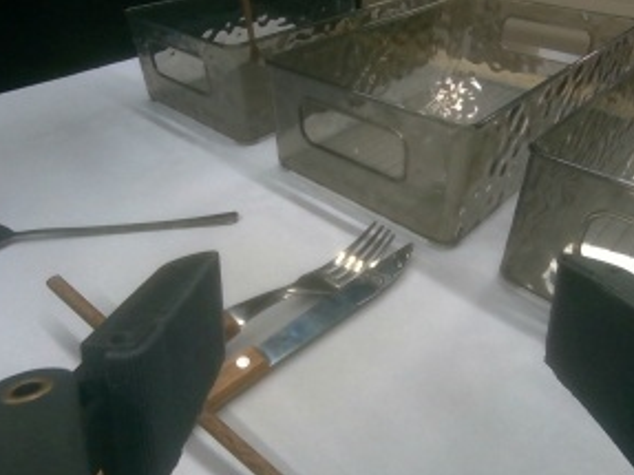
Question: Between the point at <319, 27> and the point at <378, 266>, which is at greater depth?
Answer: The point at <319, 27>.

Question: What's farther from the viewpoint: the point at <484, 449> or the point at <115, 255>?
Answer: The point at <115, 255>.

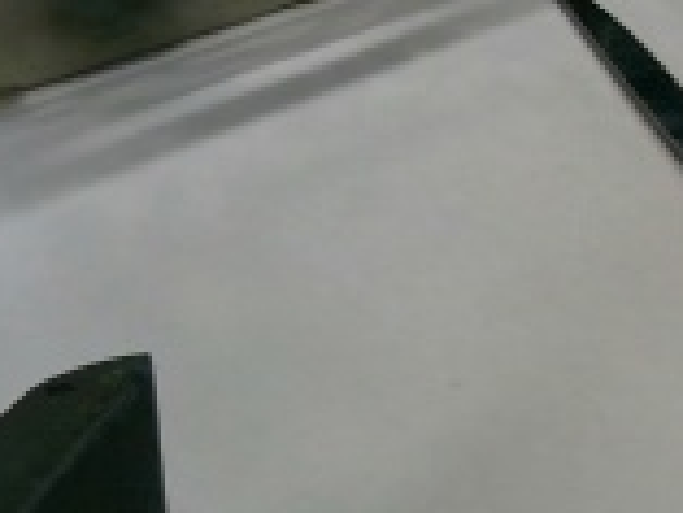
Question: Between the point at <550, 371> and the point at <676, 2>, which is at greater depth?
Answer: The point at <676, 2>.

Question: What's farther from the viewpoint: the point at <602, 115> or the point at <150, 302>?
Answer: The point at <602, 115>.

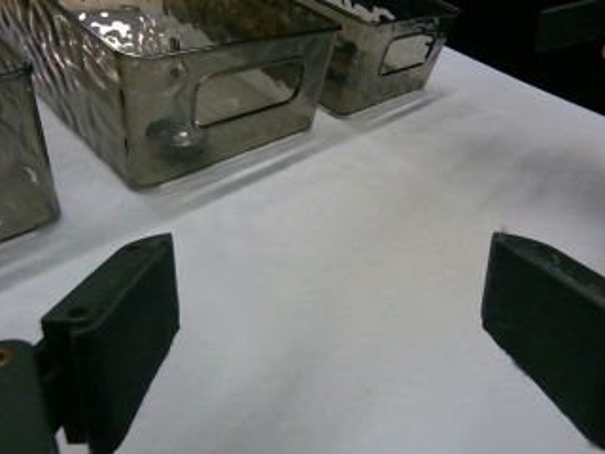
Question: Between the point at <212, 398> and the point at <466, 199>, which is at greater depth?
Answer: The point at <466, 199>.

Question: What's farther from the viewpoint: the point at <458, 135> or the point at <51, 101>?
Answer: The point at <458, 135>.

